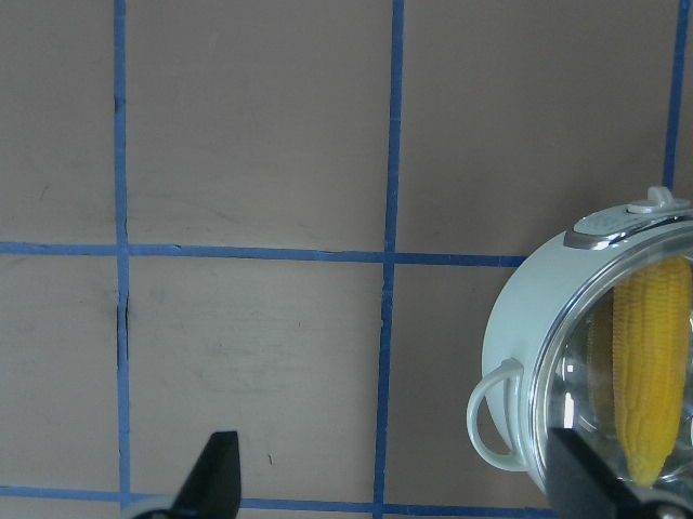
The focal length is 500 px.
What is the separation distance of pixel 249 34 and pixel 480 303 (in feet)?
1.017

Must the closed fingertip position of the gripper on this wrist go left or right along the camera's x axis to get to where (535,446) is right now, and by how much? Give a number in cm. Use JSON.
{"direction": "right", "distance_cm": 10.7}

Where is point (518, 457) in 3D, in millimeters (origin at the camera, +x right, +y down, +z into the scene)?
(114, 137, 343)

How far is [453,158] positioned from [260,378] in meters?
0.264

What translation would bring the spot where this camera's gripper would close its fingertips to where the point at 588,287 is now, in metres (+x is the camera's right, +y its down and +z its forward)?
(0.140, -0.040, 0.159)

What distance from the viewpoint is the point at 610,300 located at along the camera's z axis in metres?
0.389

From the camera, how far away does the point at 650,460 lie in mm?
376

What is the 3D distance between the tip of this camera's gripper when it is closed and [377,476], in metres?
0.339

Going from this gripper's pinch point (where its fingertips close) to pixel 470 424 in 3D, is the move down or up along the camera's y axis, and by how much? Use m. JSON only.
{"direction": "down", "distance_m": 0.053}

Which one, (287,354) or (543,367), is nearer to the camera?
(543,367)

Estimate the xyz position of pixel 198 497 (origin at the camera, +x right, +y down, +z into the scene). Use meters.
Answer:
(-0.034, 0.053, 0.111)

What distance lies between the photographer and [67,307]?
1.498 ft

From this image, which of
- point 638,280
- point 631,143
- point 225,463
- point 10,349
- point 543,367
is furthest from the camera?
point 10,349

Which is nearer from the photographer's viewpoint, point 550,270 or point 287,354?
point 550,270

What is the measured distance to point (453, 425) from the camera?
0.461 meters

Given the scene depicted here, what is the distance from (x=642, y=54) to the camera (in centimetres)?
42.6

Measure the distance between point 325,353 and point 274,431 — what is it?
89 millimetres

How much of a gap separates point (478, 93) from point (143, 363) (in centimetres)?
38.5

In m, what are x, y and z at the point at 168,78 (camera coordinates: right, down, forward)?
(-0.159, -0.157, 0.435)

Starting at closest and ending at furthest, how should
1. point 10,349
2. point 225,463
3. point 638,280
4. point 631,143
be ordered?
1. point 225,463
2. point 638,280
3. point 631,143
4. point 10,349

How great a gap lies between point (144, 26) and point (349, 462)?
43.0 cm

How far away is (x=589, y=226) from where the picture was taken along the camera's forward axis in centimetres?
36.2

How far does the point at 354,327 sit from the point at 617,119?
29.2 cm

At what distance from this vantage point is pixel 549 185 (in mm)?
438

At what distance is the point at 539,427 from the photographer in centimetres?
32.5

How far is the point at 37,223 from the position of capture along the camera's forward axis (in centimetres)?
44.9

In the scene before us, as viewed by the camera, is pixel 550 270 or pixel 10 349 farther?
pixel 10 349
